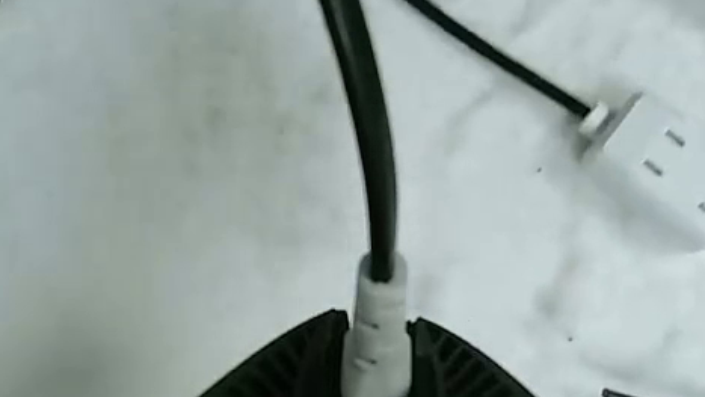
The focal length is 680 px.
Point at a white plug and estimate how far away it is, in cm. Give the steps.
Location: (678, 174)
Edge pixels: (636, 212), (699, 127)
Span in the image = √((699 - 636)² + (212 - 127)²) = 106 px
True span ≈ 3.2 cm
Depth = focal length × true span / span in the image = 680 × 3.2 / 106 = 20.5 cm
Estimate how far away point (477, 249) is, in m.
0.228
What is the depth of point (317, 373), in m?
0.119
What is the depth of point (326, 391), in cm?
12.2
